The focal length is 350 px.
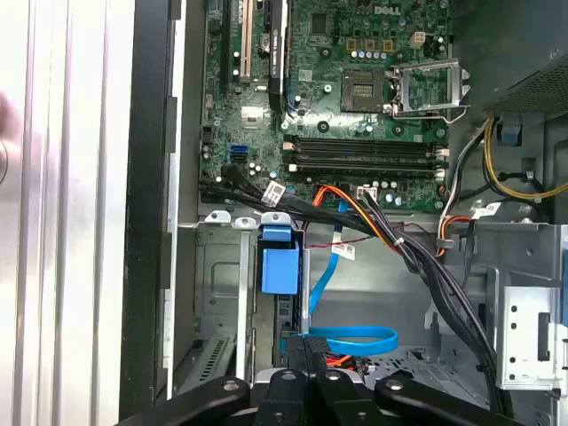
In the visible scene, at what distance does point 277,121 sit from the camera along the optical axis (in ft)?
1.147

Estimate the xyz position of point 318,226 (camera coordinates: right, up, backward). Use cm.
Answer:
(3.1, -0.8, -30.6)

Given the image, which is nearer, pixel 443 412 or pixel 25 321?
pixel 443 412

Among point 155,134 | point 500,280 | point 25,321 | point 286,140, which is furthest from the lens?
point 25,321

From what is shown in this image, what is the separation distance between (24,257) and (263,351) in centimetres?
30.2

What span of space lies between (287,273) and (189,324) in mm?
163

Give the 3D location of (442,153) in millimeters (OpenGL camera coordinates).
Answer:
(152, 60, -332)

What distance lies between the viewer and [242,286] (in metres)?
0.211

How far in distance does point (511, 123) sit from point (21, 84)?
512 millimetres

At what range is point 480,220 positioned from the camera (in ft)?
0.938

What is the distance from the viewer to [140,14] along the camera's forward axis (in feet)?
0.628

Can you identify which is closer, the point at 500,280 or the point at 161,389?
the point at 161,389

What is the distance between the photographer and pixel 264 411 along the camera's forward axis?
0.092 m

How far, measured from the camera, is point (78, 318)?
1.194 feet

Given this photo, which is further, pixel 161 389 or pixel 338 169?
pixel 338 169

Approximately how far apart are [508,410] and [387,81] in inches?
11.50

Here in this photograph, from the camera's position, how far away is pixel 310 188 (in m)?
0.349

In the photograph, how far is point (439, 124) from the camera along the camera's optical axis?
350 millimetres

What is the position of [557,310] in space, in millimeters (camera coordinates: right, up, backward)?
(162, -55, -205)

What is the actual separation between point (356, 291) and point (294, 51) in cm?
25.2

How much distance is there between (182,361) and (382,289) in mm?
206

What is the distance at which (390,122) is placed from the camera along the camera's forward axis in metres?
0.351

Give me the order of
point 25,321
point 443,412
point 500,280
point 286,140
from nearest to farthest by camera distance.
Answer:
point 443,412 → point 500,280 → point 286,140 → point 25,321
